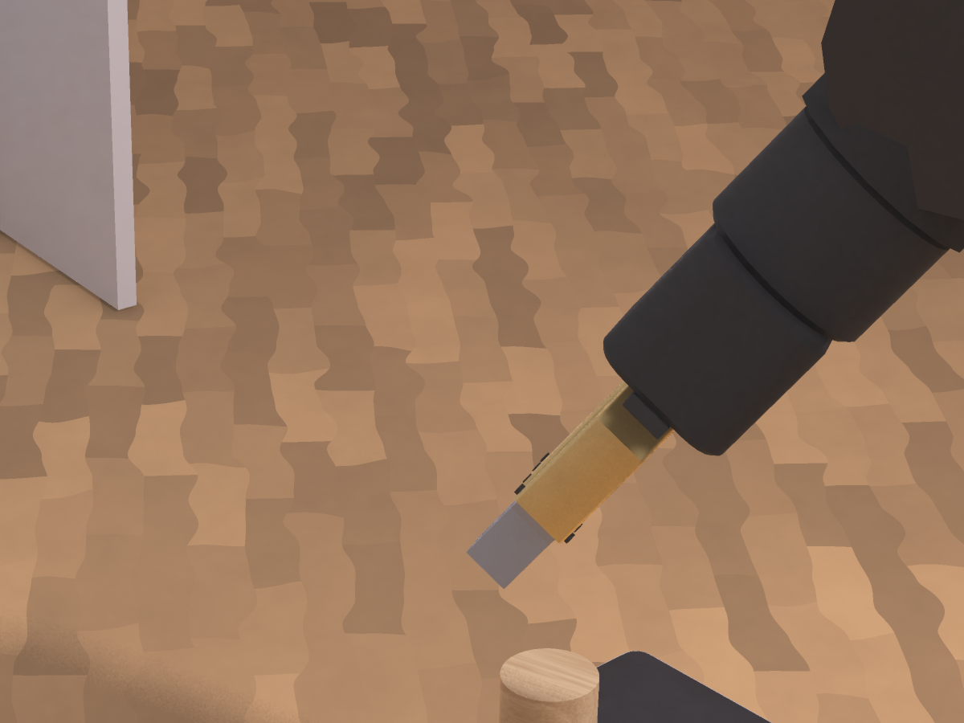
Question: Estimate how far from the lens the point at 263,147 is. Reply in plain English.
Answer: It's 7.0 feet away.

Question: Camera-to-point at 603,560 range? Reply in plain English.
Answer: I'd say 5.3 feet.

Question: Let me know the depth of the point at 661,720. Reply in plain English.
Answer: Looks like 4.7 feet.

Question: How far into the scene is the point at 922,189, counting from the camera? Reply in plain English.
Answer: 3.2 feet from the camera.

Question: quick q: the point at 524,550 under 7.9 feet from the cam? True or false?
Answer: True

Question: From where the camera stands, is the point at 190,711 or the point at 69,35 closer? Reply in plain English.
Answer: Looks like the point at 190,711.

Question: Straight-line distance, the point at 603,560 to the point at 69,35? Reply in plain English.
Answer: About 1.7 feet.

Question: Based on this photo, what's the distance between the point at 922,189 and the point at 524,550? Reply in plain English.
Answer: About 0.7 feet apart.

